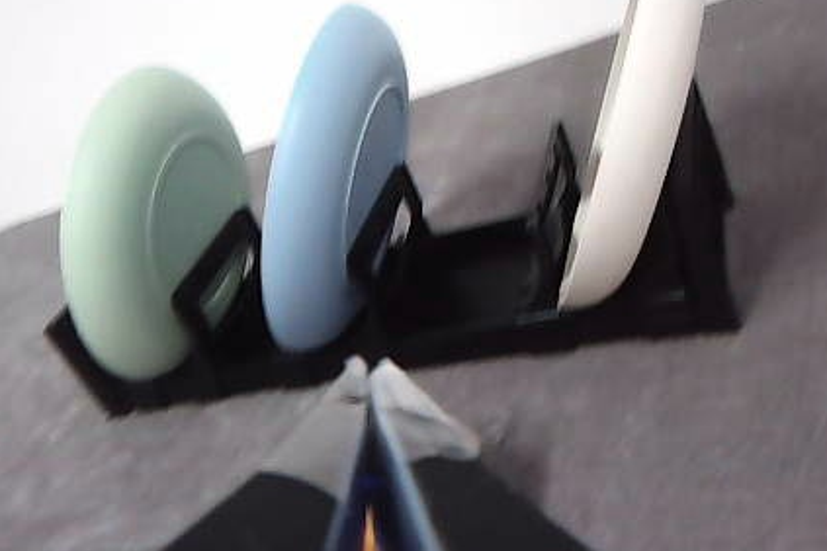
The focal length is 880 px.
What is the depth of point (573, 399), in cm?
41.2
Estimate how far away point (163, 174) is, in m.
0.487
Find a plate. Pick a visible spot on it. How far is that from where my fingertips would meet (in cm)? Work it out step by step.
Where the fingertips would meet: pixel (370, 389), depth ≈ 13.4 cm
Plate: pixel (345, 126), depth ≈ 41.6 cm
Ahead = object depth - fingertip depth = 41.6 - 13.4 = 28.2 cm
Right of the fingertips ≈ -1.2 cm
Down from the fingertips ≈ -7.0 cm
Total distance = √(ahead² + right² + down²) = √(28.2² + (-1.2)² + (-7.0)²) = 29.1 cm
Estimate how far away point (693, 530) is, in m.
0.328
